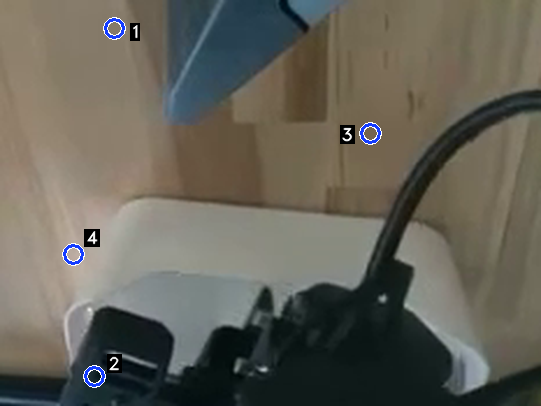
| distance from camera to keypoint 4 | 44.1 cm |
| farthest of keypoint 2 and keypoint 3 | keypoint 3 |
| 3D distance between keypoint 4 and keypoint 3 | 19.0 cm |
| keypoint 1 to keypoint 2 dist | 15.9 cm |
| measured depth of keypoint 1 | 33.9 cm |
